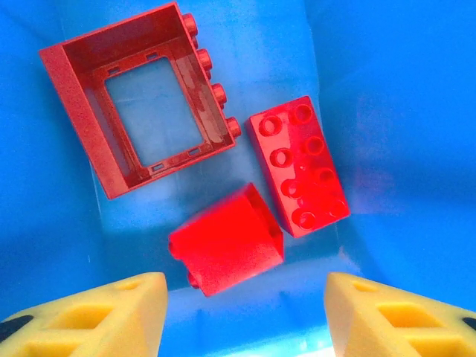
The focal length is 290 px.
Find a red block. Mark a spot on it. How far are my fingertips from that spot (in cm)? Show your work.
Where the fingertips would meet: at (245, 288), depth: about 9.3 cm
Red block: at (286, 137), depth: about 13.9 cm
Forward = object depth - fingertip depth = 13.9 - 9.3 = 4.6 cm
Right of the fingertips: about 2.0 cm
Down from the fingertips: about -5.5 cm
Straight-line distance = sqrt(forward^2 + right^2 + down^2) = sqrt(4.6^2 + 2.0^2 + (-5.5)^2) = 7.4 cm
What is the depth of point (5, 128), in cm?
9.8
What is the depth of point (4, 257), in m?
0.091
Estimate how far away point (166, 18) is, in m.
0.123
